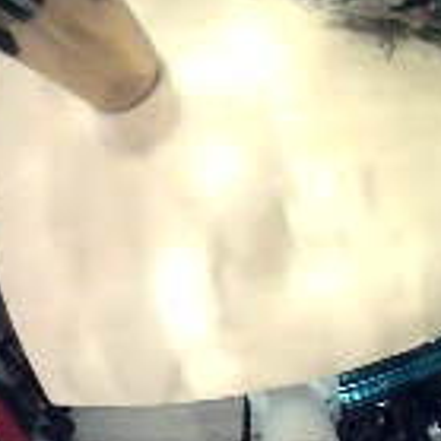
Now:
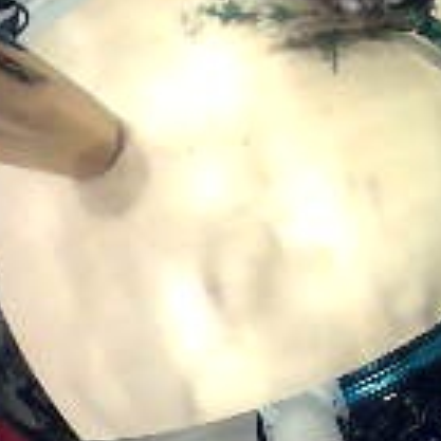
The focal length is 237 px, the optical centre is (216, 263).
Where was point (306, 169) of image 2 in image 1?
[341, 148]
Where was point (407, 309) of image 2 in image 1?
[415, 314]
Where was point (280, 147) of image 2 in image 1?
[319, 120]
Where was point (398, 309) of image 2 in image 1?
[406, 312]
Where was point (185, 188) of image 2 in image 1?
[212, 142]
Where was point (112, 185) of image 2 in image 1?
[136, 124]
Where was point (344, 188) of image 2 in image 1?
[375, 175]
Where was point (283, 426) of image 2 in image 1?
[277, 417]
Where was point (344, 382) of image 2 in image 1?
[341, 380]
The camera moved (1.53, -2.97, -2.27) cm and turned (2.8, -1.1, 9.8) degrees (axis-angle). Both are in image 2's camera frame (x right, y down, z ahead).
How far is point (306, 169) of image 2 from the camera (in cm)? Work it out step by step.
Match in image 1: (341, 148)
Lens distortion: too large to triangulate
Estimated depth: about 25.5 cm
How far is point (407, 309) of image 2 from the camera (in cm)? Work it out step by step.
Match in image 1: (415, 314)
Lens distortion: too large to triangulate
Estimated depth: about 26.2 cm
